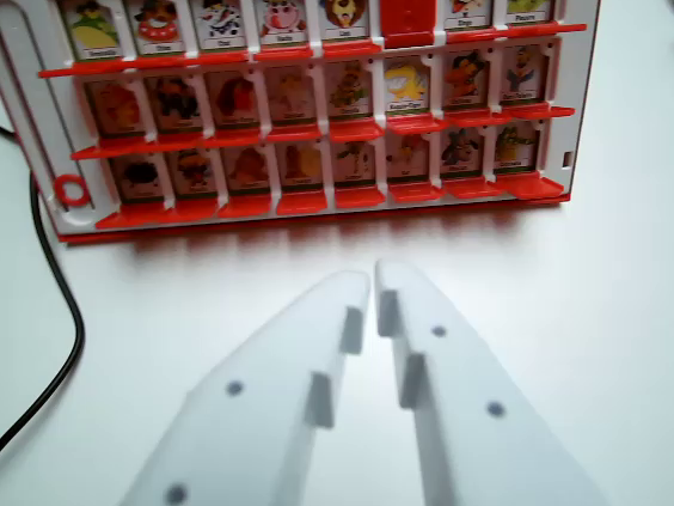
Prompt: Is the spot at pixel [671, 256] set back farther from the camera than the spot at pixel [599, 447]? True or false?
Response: True

